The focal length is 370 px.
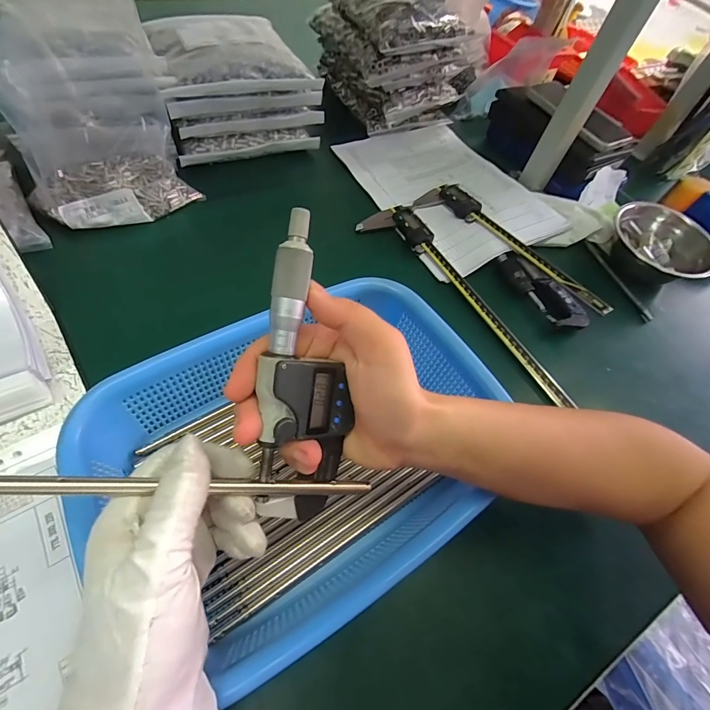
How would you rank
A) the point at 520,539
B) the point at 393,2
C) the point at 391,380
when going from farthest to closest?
the point at 393,2 → the point at 520,539 → the point at 391,380

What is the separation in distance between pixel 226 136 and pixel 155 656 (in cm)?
54.6

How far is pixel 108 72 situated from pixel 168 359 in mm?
333

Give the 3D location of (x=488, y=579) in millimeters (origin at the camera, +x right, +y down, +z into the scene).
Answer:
(104, 174, 289)

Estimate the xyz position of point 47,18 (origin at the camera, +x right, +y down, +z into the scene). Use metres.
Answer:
(-0.282, -0.309, 0.343)

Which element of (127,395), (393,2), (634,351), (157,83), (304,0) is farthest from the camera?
(304,0)

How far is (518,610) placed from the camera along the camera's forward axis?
280 mm

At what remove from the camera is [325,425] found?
201mm

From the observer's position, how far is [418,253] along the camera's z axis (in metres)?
0.463

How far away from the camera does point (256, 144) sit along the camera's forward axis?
512 millimetres

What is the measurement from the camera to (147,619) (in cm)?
14.1

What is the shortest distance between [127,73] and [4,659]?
0.512 meters

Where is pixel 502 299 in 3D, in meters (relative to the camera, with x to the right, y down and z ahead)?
(0.177, -0.067, 0.450)

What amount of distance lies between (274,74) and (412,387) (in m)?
0.460

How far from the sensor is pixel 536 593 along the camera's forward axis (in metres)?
0.285

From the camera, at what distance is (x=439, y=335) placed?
320 millimetres

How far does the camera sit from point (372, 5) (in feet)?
1.646

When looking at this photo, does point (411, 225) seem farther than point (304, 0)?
No

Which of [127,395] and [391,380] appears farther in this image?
[127,395]

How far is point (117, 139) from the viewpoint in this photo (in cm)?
38.8

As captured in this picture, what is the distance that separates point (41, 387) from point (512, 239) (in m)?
0.504

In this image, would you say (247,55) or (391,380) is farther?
(247,55)

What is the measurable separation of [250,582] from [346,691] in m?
0.095
